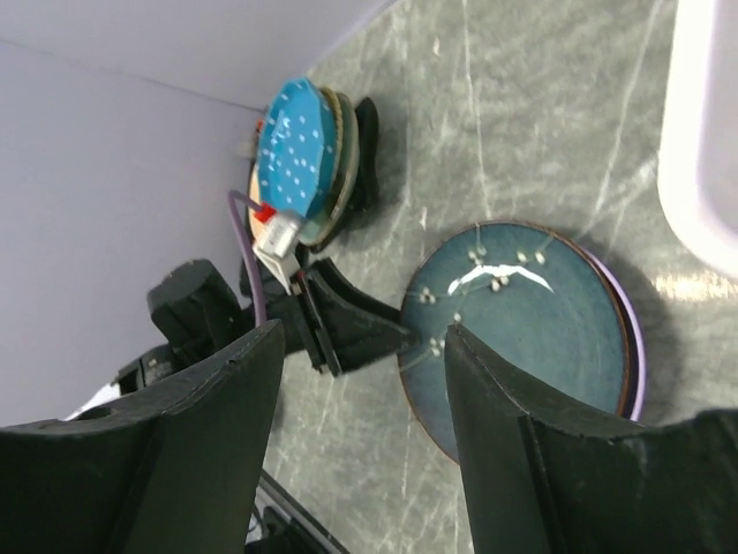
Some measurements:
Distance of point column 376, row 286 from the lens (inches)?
Somewhere near 22.4 inches.
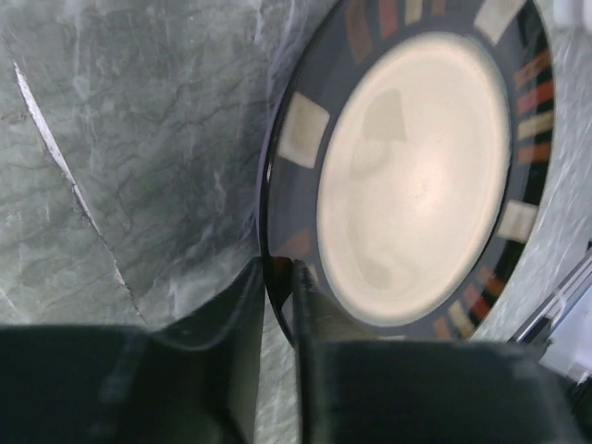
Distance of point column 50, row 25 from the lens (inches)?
Somewhere near 4.5 inches.
